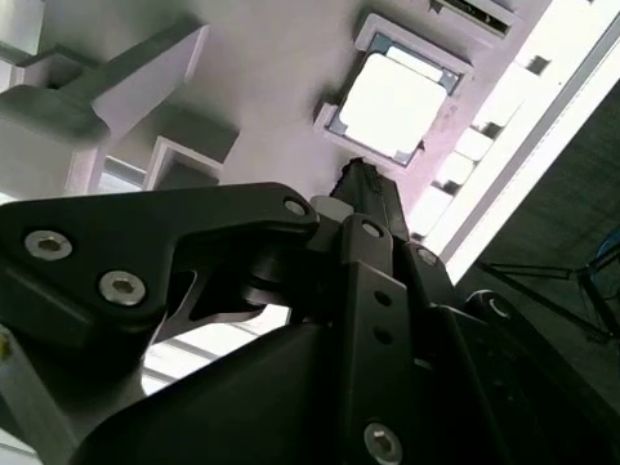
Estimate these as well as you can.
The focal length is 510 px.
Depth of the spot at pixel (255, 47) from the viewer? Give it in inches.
10.0 inches
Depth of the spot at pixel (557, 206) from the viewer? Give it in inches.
47.7 inches
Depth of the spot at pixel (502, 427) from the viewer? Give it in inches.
3.0 inches
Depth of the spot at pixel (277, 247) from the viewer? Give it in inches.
4.4 inches
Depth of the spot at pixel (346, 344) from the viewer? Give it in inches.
3.2 inches
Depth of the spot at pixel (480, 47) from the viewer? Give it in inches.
9.6 inches
